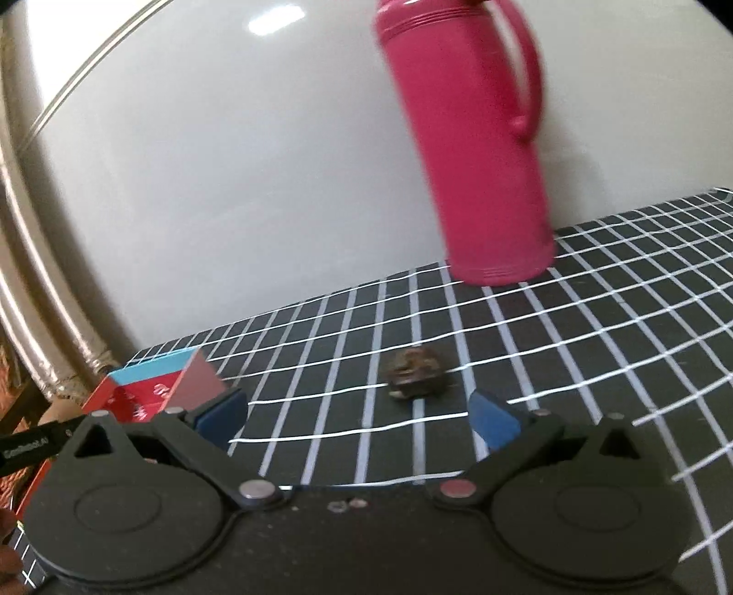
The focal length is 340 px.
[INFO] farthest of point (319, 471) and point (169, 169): point (169, 169)
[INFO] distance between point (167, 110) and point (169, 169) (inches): 4
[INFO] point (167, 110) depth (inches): 15
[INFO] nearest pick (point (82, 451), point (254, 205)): point (82, 451)
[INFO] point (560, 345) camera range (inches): 9
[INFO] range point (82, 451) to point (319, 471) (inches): 7
